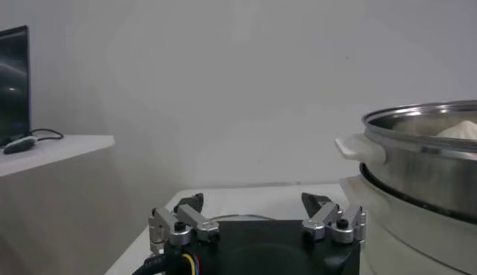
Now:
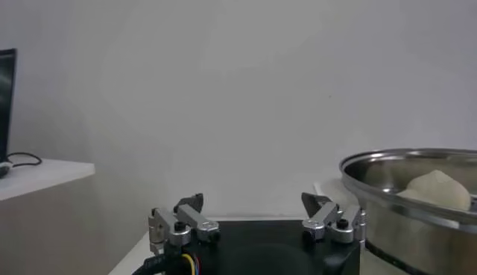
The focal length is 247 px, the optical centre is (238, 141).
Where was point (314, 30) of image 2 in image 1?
out of view
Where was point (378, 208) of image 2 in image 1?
[407, 154]
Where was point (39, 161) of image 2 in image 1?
[61, 136]
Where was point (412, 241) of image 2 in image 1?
[445, 183]
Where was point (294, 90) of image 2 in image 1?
[309, 53]
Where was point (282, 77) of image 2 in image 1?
[296, 40]
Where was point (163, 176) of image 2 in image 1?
[180, 149]
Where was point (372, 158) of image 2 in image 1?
[396, 114]
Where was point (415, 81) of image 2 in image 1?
[442, 35]
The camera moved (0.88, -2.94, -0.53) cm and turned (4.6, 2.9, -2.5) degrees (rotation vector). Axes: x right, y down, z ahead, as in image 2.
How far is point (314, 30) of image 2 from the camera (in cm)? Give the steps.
In image 1: out of view, so can't triangulate
Estimated depth ≈ 61.5 cm
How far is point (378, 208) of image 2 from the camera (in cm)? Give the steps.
In image 1: (407, 154)
Lens distortion: small
With the camera's turn undone = (407, 154) rotated by (-4.6, -2.9, 2.5) degrees = (389, 180)
Shift in y = 180 - 208 = -28 px
Pixels from centre = 180 - 141 = 39 px
Depth = (focal length × move down - pixels from centre × move ahead) / shift = (247 × (-2.94) - 39 × (-0.53)) / (-28) = (-726.18 - (-20.67)) / (-28) = -705.51 / (-28) = 25.2 cm
